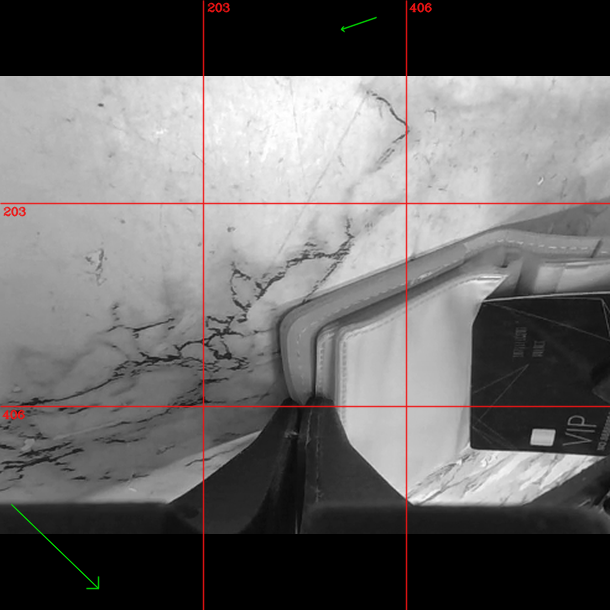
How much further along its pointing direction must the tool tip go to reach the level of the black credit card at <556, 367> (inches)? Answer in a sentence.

Along where the gripper points, the separation between its tips and the black credit card at <556, 367> is 1.0 inches.

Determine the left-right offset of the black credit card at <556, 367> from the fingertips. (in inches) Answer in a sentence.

The lateral shift required before the jaws line up with the black credit card at <556, 367> is 3.3 inches to the right.

